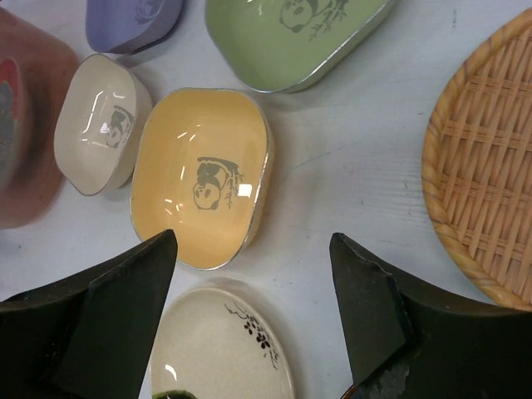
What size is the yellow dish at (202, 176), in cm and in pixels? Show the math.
Actual size ~ 14.3 cm
Opposite edges: (183, 262), (219, 90)
Apparent size = sqrt((219 - 183)**2 + (262 - 90)**2) = 176 px
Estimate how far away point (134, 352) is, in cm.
10.4
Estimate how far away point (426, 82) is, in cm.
20.9
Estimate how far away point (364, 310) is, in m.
0.101
